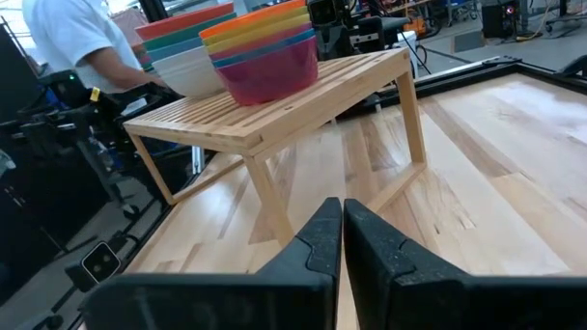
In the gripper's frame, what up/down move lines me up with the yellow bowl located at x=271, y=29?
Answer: Move the gripper 68 millimeters up.
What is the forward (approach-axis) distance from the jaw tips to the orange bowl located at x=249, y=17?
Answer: Approx. 278 millimeters.
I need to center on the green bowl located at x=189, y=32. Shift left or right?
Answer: Left, I think.
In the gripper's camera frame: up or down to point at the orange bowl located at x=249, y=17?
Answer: Up, in its own frame.
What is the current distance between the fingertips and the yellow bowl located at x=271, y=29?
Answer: Close to 290 millimeters.
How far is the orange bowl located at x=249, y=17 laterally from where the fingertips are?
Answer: Maybe 80 millimeters to the left.
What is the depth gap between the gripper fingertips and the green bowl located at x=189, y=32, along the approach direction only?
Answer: Roughly 374 millimeters.
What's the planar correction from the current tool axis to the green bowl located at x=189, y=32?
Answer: You'd move 183 millimeters to the left and 69 millimeters up.
